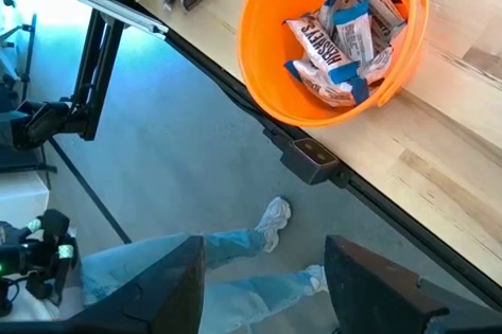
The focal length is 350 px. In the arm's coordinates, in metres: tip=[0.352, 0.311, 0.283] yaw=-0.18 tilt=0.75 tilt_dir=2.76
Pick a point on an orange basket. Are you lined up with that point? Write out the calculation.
Orange basket: pixel (269, 47)
Where the gripper would land if it went straight down: (457, 161)
Error right in the picture: about -0.153 m
Error up in the picture: about 0.105 m
Picture right, in the arm's axes = (cos(yaw), sin(yaw)) = (cos(-0.18), sin(-0.18)) = (0.984, -0.179)
Picture up, in the arm's axes = (-sin(yaw), cos(yaw)) = (0.179, 0.984)
Move = error right * picture right + error up * picture up = -0.153 * (0.984, -0.179) + 0.105 * (0.179, 0.984) = (-0.132, 0.131) m
New position = tip + move = (0.352, 0.311) + (-0.132, 0.131) = (0.220, 0.442) m
Length of the move = sqrt((-0.132)^2 + 0.131^2) = 0.186 m
Lined up (within 0.02 m)? 0.186 >= 0.02, so no
